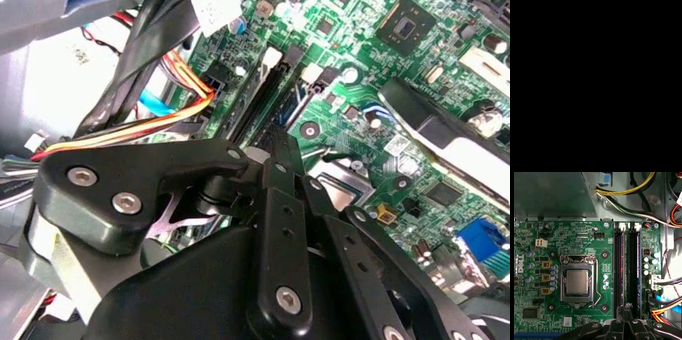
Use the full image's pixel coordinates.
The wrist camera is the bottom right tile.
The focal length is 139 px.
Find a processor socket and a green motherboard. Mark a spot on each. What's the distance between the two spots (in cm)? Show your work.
Processor socket: at (577, 282), depth ≈ 19.2 cm
Green motherboard: at (591, 242), depth ≈ 20.2 cm
Offset across the image ≈ 6.0 cm
Depth offset = 20.2 - 19.2 = 1.0 cm
Distance = √(offset across the image² + depth offset²) = √(6.0² + 1.0²) = 6.1 cm
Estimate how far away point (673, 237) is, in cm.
21.7
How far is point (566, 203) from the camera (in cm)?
16.7
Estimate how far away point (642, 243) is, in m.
0.202
